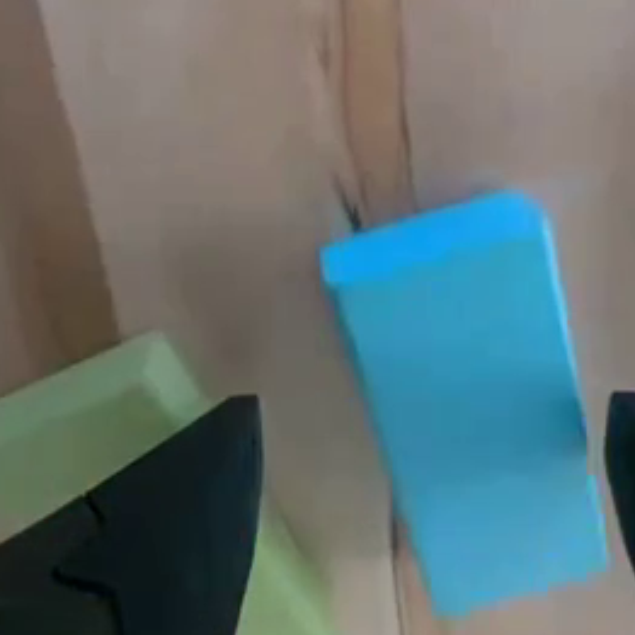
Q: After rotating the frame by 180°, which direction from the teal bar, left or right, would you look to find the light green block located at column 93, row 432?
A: Right.
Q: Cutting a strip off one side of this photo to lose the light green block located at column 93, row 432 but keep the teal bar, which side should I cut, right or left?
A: Left.
